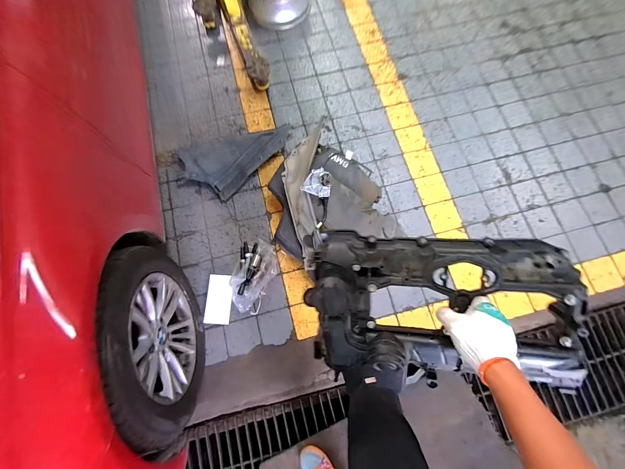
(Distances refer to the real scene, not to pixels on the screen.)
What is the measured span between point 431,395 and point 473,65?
1.662 metres

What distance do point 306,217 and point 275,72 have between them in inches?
36.06

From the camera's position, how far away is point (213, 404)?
1.180 m

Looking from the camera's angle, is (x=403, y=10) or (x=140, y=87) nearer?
(x=140, y=87)

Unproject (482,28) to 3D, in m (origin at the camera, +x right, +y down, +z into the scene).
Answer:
(0.943, -1.141, 1.591)

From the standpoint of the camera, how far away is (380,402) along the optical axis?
704 mm

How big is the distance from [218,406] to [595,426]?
1502 mm

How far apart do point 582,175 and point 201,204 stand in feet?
6.015

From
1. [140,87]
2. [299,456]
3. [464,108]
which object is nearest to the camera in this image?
[299,456]

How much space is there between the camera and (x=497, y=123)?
145.4cm

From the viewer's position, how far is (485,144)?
4.704 ft

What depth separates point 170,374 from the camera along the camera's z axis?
968 mm

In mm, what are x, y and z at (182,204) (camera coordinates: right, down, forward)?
(-651, -150, 1436)

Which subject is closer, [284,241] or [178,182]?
[284,241]

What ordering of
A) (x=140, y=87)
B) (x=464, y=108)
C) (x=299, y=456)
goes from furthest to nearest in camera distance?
(x=464, y=108)
(x=140, y=87)
(x=299, y=456)

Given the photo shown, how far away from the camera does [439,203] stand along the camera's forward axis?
1380 millimetres

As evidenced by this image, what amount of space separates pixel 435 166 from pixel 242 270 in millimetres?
1053

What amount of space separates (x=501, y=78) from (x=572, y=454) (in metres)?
1.738

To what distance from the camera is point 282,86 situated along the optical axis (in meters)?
1.563

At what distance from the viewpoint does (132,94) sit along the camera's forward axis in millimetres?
1243

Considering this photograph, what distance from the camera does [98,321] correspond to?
0.698m

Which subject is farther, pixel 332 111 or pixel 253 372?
pixel 332 111

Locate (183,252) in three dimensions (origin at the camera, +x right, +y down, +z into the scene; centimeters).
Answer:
(-62.1, 8.5, 138.4)
